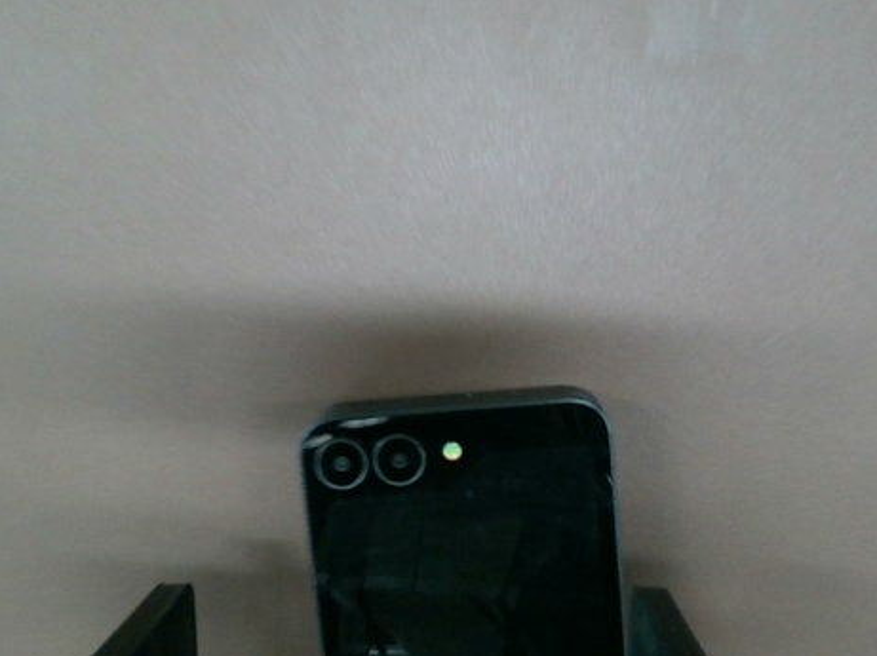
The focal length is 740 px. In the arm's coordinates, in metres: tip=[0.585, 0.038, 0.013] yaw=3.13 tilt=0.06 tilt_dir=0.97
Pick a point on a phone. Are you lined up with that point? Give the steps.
Phone: at (461, 512)
Spot straight below the gripper: (414, 604)
Offset right in the image: about 0.011 m
Offset up in the image: about 0.022 m
Image right, in the arm's axes = (cos(yaw), sin(yaw)) = (cos(3.13), sin(3.13)) = (-1.000, 0.012)
Image up, in the arm's axes = (-sin(yaw), cos(yaw)) = (-0.012, -1.000)
Move = offset right * image right + offset up * image up = 0.011 * (-1.000, 0.012) + 0.022 * (-0.012, -1.000) = (-0.011, -0.022) m
Goal = tip + move = (0.585, 0.038) + (-0.011, -0.022) = (0.574, 0.016) m
Distance to move = sqrt((-0.011)^2 + (-0.022)^2) = 0.025 m
Lined up (within 0.02 m)? 0.025 >= 0.02, so no
